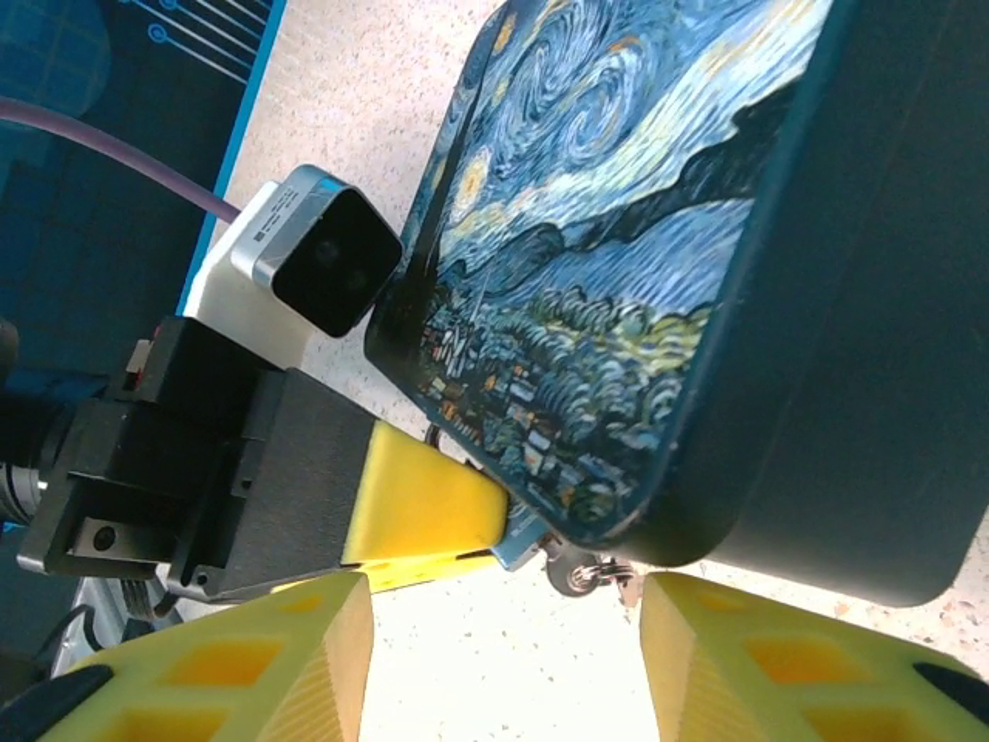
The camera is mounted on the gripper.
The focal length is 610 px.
Query: Using the camera on the wrist, should the hand be nudged up or down to point right at the blue swirl-painted tin near column 618, row 232?
[A] up
[B] down
Result: A
Query: Hey, is the hand aimed at the small bluish padlock near column 524, row 538 to within about 2 inches?
[A] No
[B] Yes
Result: B
Query: Should the end effector go left or right so it's aligned with the blue swirl-painted tin near column 618, row 232?
[A] right
[B] left
Result: A
